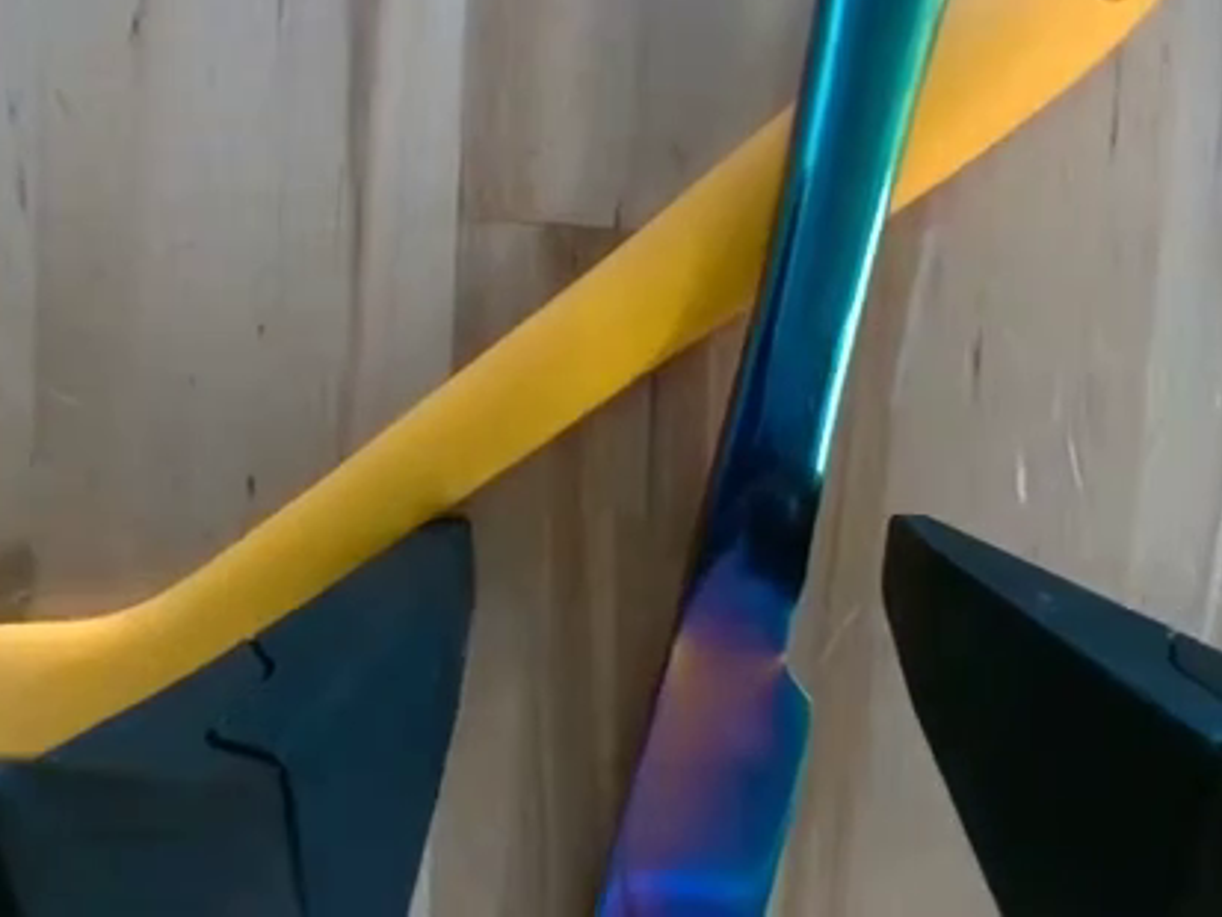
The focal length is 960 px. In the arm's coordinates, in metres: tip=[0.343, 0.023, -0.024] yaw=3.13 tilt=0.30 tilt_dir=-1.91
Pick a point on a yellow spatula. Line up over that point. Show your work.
Yellow spatula: at (522, 415)
Going straight down, the gripper lands at: (693, 547)
Error right in the image ≈ -0.020 m
Error up in the image ≈ 0.017 m
Image right, in the arm's axes = (cos(yaw), sin(yaw)) = (cos(3.13), sin(3.13)) = (-1.000, 0.012)
Image up, in the arm's axes = (-sin(yaw), cos(yaw)) = (-0.012, -1.000)
Move = error right · image right + error up · image up = -0.020 · (-1.000, 0.012) + 0.017 · (-0.012, -1.000) = (0.020, -0.017) m
Target = tip + move = (0.343, 0.023) + (0.020, -0.017) = (0.363, 0.006) m
Distance to move = √(0.020² + (-0.017)²) = 0.026 m
Lined up before moving (within 0.02 m)? 0.026 ≥ 0.02, so no
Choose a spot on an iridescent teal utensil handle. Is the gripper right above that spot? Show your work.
Iridescent teal utensil handle: at (803, 359)
Going straight down, the gripper lands at: (693, 547)
Error right in the image ≈ 0.008 m
Error up in the image ≈ 0.022 m
Image right, in the arm's axes = (cos(yaw), sin(yaw)) = (cos(3.13), sin(3.13)) = (-1.000, 0.012)
Image up, in the arm's axes = (-sin(yaw), cos(yaw)) = (-0.012, -1.000)
Move = error right · image right + error up · image up = 0.008 · (-1.000, 0.012) + 0.022 · (-0.012, -1.000) = (-0.008, -0.022) m
Target = tip + move = (0.343, 0.023) + (-0.008, -0.022) = (0.335, 0.001) m
Distance to move = √((-0.008)² + (-0.022)²) = 0.023 m
Lined up (within 0.02 m)? 0.023 ≥ 0.02, so no
